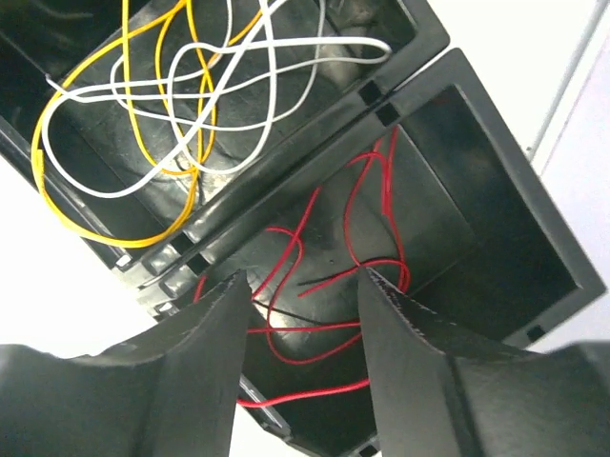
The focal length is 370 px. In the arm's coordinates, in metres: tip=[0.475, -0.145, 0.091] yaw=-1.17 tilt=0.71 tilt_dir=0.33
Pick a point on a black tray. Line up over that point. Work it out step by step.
Black tray: at (498, 264)
Where the gripper would land: (297, 243)
Offset right in the image ~ 0.104 m
Offset up in the image ~ -0.006 m
Image right, in the arm's axes = (cos(yaw), sin(yaw)) = (cos(-1.17), sin(-1.17)) = (0.390, -0.921)
Image up, in the arm's axes = (-sin(yaw), cos(yaw)) = (0.921, 0.390)
Move = offset right * image right + offset up * image up = 0.104 * (0.390, -0.921) + (-0.006) * (0.921, 0.390) = (0.035, -0.098) m
Goal = tip + move = (0.475, -0.145) + (0.035, -0.098) = (0.510, -0.243) m
Length of the move = sqrt(0.035**2 + (-0.098)**2) = 0.104 m
Lined up to begin with (within 0.02 m)? 0.104 >= 0.02, so no
